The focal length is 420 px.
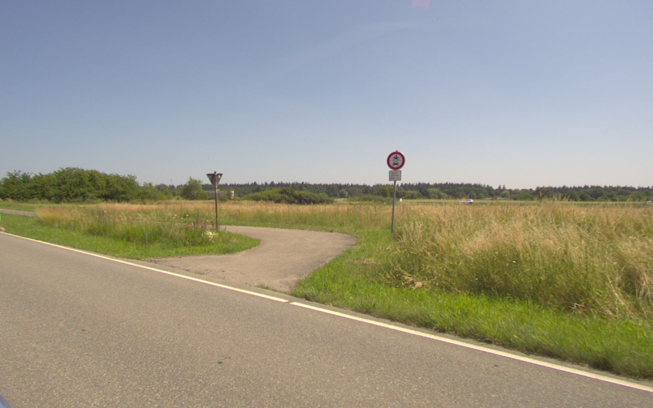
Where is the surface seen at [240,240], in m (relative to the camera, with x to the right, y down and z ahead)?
(-3.05, 1.24, 14.65)

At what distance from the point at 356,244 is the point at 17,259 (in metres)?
9.27

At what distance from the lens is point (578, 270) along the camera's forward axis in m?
6.41

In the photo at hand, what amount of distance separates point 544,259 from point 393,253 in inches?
189

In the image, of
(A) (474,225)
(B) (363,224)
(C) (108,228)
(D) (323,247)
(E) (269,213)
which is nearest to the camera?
(A) (474,225)

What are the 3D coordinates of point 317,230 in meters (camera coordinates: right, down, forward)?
(-0.38, 1.13, 18.44)

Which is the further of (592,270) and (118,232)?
(118,232)

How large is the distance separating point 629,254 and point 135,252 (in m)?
11.4

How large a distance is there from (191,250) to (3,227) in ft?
40.3

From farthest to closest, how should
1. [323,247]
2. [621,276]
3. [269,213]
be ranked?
[269,213] > [323,247] > [621,276]

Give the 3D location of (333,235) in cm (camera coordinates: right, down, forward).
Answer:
(27, 122, 1707)

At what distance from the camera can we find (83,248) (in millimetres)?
12061

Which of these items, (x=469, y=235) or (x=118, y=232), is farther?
(x=118, y=232)

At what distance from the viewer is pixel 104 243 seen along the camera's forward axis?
1398 cm

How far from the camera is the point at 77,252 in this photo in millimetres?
11648

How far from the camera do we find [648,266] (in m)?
6.21

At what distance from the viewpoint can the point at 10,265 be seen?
894cm

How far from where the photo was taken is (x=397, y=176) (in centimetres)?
1327

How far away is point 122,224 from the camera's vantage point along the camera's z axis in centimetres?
1588

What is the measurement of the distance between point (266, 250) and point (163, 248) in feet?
9.84

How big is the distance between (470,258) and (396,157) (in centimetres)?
592

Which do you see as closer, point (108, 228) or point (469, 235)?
point (469, 235)

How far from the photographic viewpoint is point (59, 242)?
13482 mm
